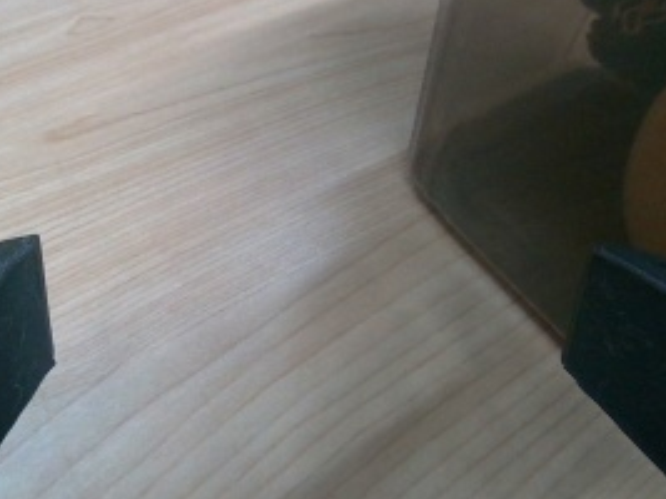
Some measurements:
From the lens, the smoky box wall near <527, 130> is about 6 inches away.
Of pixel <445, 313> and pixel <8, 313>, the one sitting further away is pixel <445, 313>.
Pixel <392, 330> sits 6 inches from the camera.
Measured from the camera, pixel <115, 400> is 5 inches away.
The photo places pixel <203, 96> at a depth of 8 inches.
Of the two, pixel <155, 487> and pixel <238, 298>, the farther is pixel <238, 298>.
